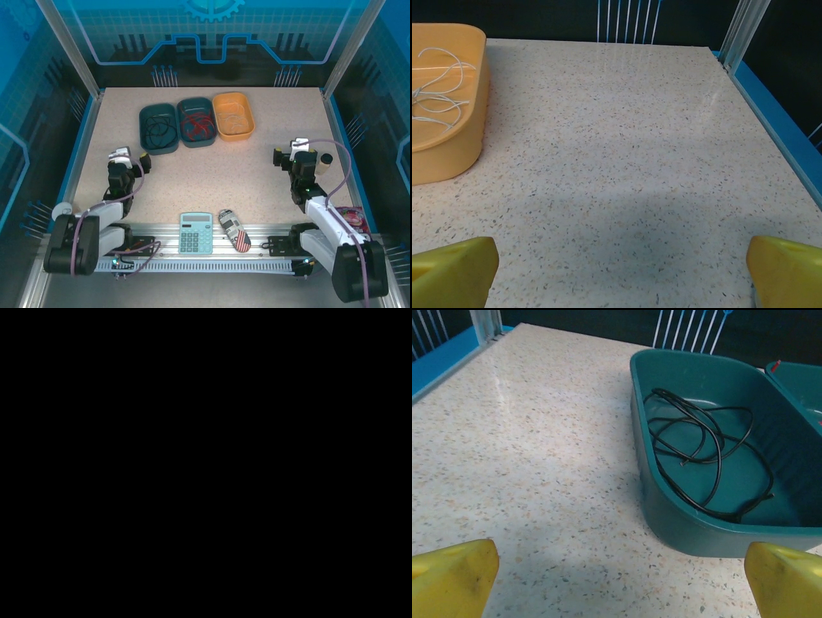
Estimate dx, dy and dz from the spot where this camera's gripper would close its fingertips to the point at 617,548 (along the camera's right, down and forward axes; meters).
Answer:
(-0.001, 0.030, 0.095)

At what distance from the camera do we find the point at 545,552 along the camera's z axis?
178 mm

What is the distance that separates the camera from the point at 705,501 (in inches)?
8.70

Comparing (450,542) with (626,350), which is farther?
(626,350)

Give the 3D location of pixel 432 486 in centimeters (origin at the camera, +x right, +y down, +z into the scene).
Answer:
(-15.2, 1.9, 20.3)

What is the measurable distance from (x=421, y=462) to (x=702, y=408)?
319mm

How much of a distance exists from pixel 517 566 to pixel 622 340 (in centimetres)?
44.3

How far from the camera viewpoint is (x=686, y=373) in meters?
0.32

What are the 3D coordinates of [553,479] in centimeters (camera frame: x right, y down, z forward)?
(-5.7, 1.4, 22.5)

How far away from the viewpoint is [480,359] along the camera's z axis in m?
0.36

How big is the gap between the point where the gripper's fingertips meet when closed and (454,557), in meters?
0.05

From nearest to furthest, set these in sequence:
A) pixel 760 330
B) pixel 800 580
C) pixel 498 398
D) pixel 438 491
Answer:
pixel 800 580 < pixel 438 491 < pixel 498 398 < pixel 760 330

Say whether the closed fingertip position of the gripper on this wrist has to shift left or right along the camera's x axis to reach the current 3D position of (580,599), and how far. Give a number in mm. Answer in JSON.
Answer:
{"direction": "left", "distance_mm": 25}

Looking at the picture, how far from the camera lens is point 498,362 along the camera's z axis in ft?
1.18

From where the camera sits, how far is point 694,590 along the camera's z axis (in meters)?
0.17

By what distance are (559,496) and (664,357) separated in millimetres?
210

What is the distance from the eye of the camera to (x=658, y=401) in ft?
1.06

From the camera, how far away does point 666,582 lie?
0.17 metres

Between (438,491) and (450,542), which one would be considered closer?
(450,542)

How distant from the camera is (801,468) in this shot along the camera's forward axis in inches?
8.93

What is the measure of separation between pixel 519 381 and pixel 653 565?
11.08 inches

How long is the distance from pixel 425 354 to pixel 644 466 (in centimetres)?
38.2

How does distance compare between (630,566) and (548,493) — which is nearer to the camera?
(630,566)

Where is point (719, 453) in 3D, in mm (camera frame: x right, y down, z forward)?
(99, -10, 241)

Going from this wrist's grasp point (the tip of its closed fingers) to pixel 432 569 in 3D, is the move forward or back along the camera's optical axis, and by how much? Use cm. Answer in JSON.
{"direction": "back", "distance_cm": 2.4}

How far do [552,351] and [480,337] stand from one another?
0.17 meters

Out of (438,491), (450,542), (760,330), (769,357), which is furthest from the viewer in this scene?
(769,357)
